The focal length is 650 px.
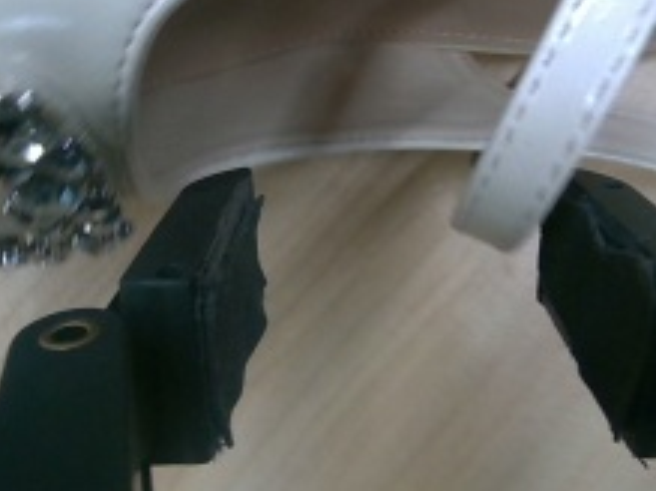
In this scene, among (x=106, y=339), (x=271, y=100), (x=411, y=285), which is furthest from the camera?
(x=411, y=285)

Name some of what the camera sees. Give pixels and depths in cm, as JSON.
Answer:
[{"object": "loose strap", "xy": [579, 61], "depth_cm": 7.4}]

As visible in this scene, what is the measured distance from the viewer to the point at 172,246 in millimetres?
86

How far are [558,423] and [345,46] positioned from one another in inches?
3.98

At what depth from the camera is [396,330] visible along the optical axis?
6.00 inches

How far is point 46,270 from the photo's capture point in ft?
0.495

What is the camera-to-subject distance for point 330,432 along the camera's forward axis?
0.155 metres

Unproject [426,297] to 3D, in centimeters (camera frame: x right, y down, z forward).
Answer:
(2.3, 1.2, 15.2)

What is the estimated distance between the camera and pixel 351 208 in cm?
15.0

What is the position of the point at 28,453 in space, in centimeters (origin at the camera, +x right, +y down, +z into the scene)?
(-2.7, 1.9, 6.0)

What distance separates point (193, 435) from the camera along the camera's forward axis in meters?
0.082

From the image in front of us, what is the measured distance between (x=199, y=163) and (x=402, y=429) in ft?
0.256

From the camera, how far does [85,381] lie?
69 mm

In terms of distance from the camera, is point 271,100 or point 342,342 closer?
point 271,100

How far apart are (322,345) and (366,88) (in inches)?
2.35

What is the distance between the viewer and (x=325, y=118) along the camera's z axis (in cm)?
13.6

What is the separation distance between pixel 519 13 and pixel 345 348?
0.270 ft

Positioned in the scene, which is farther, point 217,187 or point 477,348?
point 477,348
